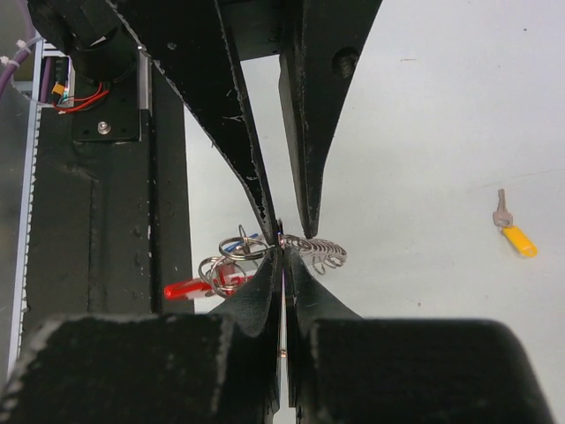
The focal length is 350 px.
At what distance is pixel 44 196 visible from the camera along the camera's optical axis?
0.362 metres

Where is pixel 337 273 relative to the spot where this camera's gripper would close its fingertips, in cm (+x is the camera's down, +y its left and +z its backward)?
(4.9, -5.8, -23.5)

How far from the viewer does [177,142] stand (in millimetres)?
408

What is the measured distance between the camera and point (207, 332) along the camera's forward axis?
0.034 metres

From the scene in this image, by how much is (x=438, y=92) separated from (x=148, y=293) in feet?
1.469

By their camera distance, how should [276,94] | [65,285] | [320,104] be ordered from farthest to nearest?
[276,94] > [65,285] > [320,104]

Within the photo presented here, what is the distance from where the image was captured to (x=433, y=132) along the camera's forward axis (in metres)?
0.455

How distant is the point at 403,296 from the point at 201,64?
361 mm

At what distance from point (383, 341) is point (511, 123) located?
21.95 inches

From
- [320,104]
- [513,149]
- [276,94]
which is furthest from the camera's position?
[513,149]

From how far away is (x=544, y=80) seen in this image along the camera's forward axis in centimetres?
50.8

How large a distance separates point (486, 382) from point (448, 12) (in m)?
0.627

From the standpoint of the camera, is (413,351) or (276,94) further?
(276,94)

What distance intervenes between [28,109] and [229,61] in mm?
416

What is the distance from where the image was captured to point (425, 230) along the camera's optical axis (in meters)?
0.414

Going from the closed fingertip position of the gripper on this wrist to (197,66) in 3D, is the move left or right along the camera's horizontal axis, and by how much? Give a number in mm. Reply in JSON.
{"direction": "left", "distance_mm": 22}

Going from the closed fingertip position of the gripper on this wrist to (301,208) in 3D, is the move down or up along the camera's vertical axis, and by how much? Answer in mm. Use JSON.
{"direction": "up", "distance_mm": 19}

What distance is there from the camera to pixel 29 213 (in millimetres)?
356

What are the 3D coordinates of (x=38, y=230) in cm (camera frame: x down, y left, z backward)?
(1.7, 25.5, -35.1)

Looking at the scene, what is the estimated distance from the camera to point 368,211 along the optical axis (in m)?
0.411

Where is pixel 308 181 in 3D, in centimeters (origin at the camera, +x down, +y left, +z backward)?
(-1.2, -0.8, -12.6)

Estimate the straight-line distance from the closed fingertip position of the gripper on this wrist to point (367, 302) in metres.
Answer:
0.261

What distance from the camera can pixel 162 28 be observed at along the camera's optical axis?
77 mm

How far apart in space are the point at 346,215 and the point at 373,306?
0.353 feet

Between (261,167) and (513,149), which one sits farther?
(513,149)

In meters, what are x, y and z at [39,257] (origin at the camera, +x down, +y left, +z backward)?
(0.044, 0.250, -0.345)

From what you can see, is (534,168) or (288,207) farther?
(534,168)
